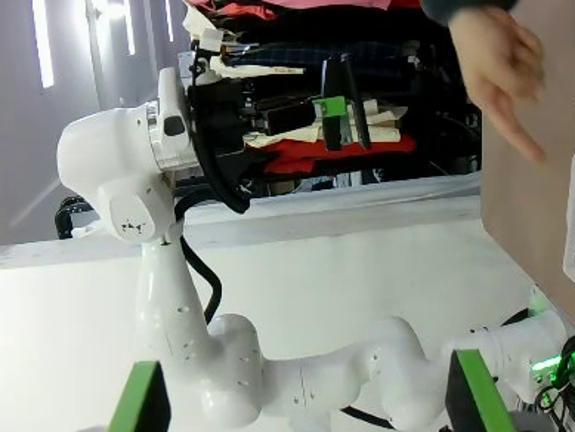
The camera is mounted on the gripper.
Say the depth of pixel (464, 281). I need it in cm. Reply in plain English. Estimated at 205 cm.
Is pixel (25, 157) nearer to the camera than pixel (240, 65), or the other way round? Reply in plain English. Pixel (240, 65) sits closer.
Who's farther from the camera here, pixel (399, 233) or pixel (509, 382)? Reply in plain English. Pixel (399, 233) is the more distant one.
